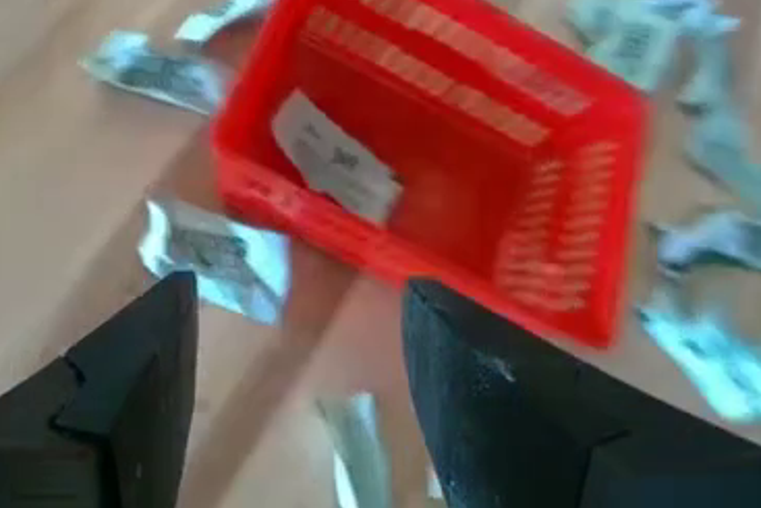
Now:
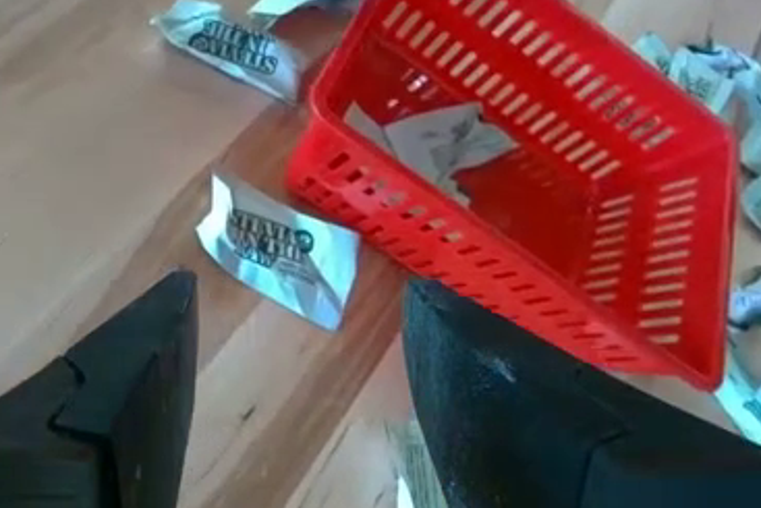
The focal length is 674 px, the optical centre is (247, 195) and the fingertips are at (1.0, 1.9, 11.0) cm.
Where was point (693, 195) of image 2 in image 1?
[610, 160]
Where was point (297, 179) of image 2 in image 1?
[226, 193]
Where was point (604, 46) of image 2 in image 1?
[514, 31]
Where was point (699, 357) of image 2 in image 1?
[601, 319]
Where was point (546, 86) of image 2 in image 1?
[468, 68]
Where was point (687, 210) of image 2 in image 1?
[604, 174]
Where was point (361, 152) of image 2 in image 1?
[267, 174]
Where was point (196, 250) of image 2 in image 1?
[141, 268]
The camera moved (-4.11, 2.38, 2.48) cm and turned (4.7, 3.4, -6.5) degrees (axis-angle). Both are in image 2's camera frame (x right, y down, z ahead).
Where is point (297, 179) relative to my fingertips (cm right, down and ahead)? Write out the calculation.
In image 1: (226, 193)
Lens distortion: small
With the camera's turn undone = (226, 193) rotated by (-4.7, -3.4, 6.5) degrees = (183, 244)
Disparity in x = 183 - 297 = -114 px
Pixels from centre = 183 - 247 = -64 px
Depth = (focal length * move right - pixels from centre * move ahead) / disparity = (674 * (-4.11) - (-64) * 2.48) / (-114) = (-2770.14 - (-158.72)) / (-114) = -2611.42 / (-114) = 22.9 cm
Right of the camera = (x - centre x) * depth / focal length = (297 - 247) * 22.9 / 674 = 1.7 cm
Down from the camera = (y - centre y) * depth / focal length = (179 - 195) * 22.9 / 674 = -0.5 cm
Offset = (right, down, depth) - fingertips = (1.7, -0.5, 22.9) - (1.0, 1.9, 11.0) = (0.7, -2.4, 11.9) cm
Is that point where the fingertips would close? no
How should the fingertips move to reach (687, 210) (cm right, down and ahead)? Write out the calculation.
In image 1: (604, 174)
Lens distortion: small
With the camera's turn undone = (604, 174) rotated by (-4.7, -3.4, 6.5) degrees = (552, 266)
Disparity in x = 552 - 687 = -135 px
Pixels from centre = 552 - 247 = 305 px
Depth = (focal length * move right - pixels from centre * move ahead) / disparity = (674 * (-4.11) - 305 * 2.48) / (-135) = (-2770.14 - 756.4) / (-135) = -3526.54 / (-135) = 26.1 cm
Right of the camera: about 17.2 cm
Down from the camera: about 0.6 cm
Offset = (right, down, depth) - fingertips = (17.2, 0.6, 26.1) - (1.0, 1.9, 11.0) = (16.2, -1.3, 15.1) cm
Is that point where the fingertips would close? no
